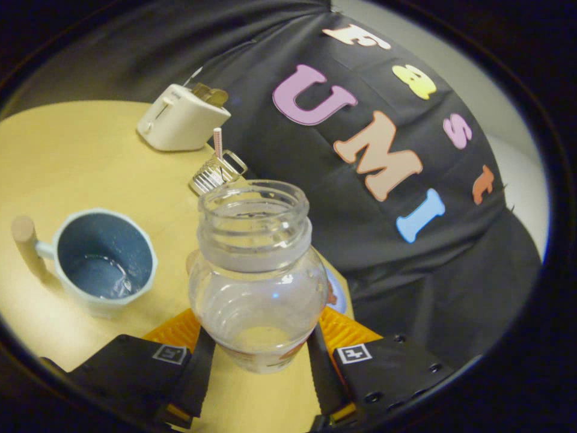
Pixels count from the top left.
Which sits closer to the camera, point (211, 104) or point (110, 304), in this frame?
point (110, 304)
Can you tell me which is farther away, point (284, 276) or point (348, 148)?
point (348, 148)
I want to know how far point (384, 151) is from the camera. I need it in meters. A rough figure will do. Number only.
0.74
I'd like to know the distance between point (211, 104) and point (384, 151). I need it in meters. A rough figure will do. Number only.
0.70
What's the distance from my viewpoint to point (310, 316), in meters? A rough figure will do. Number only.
0.08
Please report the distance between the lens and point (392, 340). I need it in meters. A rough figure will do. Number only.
0.07
